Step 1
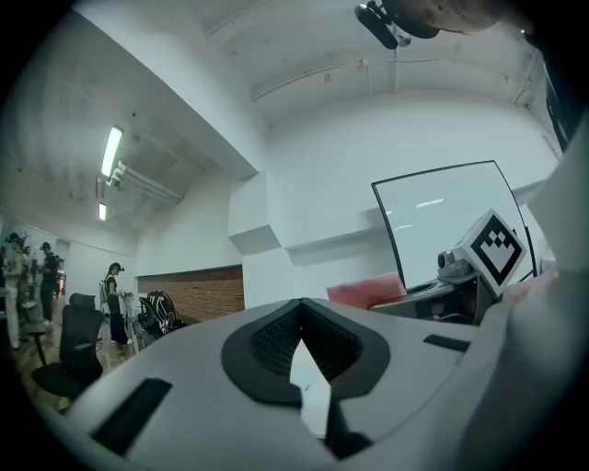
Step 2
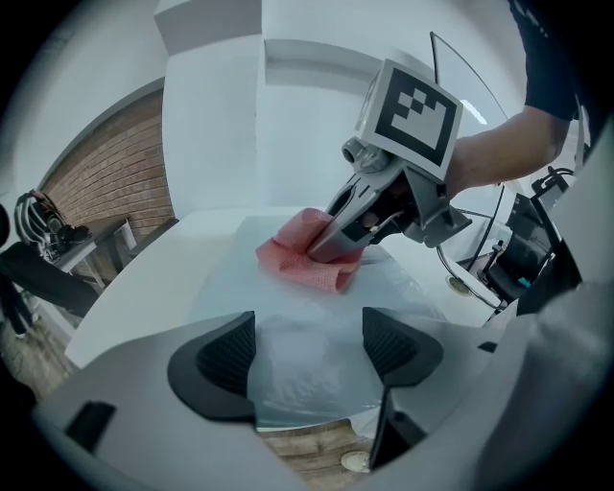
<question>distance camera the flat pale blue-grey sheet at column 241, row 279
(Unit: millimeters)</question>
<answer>143mm.</answer>
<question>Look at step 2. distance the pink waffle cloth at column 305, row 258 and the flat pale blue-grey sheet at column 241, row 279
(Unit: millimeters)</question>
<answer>73mm.</answer>
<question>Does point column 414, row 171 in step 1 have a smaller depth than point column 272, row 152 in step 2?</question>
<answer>No.</answer>
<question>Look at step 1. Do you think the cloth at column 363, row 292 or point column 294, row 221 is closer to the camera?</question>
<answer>The cloth at column 363, row 292.</answer>
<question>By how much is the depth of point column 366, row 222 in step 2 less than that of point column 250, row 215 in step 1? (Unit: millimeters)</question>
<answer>927mm.</answer>
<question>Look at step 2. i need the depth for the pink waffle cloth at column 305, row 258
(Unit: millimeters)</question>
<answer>155mm.</answer>
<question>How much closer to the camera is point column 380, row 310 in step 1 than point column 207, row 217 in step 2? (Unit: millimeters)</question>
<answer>316mm.</answer>
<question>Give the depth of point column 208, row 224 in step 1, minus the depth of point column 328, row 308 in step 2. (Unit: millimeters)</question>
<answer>1464mm.</answer>
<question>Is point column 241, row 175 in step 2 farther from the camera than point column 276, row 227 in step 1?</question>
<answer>No.</answer>
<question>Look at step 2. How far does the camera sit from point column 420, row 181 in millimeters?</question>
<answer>81mm.</answer>
